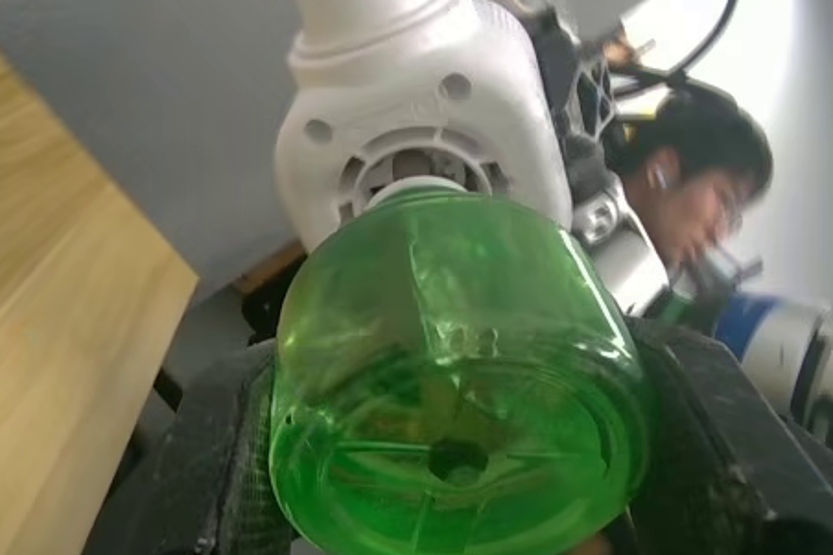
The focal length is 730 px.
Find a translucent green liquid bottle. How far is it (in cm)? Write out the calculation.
Position in the image: (459, 415)
Opposite edges: (277, 370), (650, 403)
Size in pixels = √((650 − 277)² + (403 − 370)²) = 374 px
Actual size ≈ 4.0 cm
Depth = focal length × actual size ÷ size in pixels = 730 × 4.0 ÷ 374 = 7.8 cm
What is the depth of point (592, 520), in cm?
8.6
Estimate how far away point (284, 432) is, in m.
0.075
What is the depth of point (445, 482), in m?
0.082
